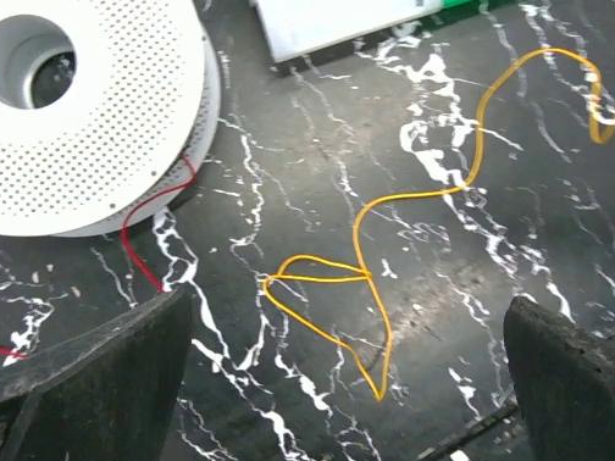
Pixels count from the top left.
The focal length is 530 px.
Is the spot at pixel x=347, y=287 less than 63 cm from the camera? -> Yes
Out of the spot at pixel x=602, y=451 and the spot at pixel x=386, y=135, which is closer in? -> The spot at pixel x=602, y=451
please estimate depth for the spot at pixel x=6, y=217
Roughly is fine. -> Roughly 31 cm
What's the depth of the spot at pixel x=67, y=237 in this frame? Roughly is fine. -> Roughly 38 cm
